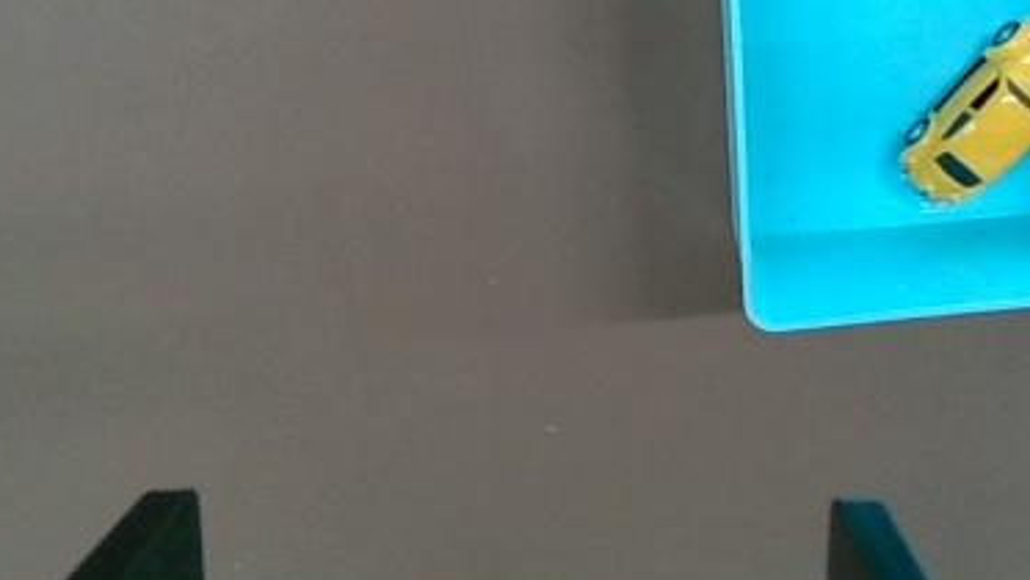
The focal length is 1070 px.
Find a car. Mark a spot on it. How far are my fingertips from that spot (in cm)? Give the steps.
Where the fingertips would meet: at (524, 523), depth ≈ 16.4 cm
Car: at (995, 111), depth ≈ 54.0 cm
Forward = object depth - fingertip depth = 54.0 - 16.4 = 37.6 cm
Right of the fingertips ≈ 21.4 cm
Down from the fingertips ≈ -7.1 cm
Total distance = √(forward² + right² + down²) = √(37.6² + 21.4² + (-7.1)²) = 43.8 cm
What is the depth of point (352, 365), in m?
0.61
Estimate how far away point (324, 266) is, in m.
0.60
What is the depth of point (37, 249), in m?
0.59
